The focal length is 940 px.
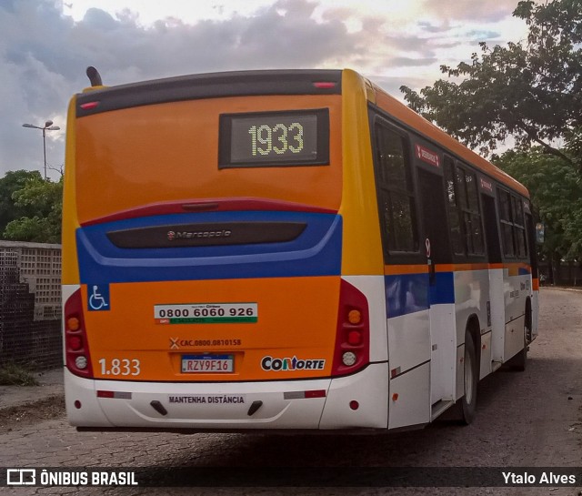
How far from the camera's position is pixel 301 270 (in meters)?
6.77

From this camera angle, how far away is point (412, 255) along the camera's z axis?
25.4ft

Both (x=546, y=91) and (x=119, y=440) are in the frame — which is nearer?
(x=119, y=440)

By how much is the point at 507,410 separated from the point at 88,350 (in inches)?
225

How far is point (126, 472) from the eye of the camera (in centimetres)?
781

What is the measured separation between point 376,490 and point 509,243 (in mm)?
7227

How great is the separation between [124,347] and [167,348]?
367 mm

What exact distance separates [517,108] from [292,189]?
2411cm

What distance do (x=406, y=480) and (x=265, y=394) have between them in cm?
151

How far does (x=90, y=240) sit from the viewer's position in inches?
287

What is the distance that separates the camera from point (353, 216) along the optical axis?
22.0 feet

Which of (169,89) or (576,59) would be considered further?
(576,59)

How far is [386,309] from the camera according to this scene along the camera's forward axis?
6832 mm

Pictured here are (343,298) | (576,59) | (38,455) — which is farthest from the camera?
(576,59)

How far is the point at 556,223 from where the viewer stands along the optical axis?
66.6 metres

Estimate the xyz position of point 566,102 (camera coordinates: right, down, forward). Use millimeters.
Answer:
(8353, -4403, 28375)

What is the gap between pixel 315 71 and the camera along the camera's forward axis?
695cm

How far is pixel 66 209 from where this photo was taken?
7.45 m

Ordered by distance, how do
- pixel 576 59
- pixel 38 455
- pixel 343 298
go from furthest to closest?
pixel 576 59 → pixel 38 455 → pixel 343 298

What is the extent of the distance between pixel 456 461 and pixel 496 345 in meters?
4.08

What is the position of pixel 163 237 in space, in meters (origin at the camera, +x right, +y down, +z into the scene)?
(-0.96, -0.08, 7.07)

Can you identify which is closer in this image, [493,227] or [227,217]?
[227,217]

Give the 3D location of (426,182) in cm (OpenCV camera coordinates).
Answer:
(124, -60, 859)
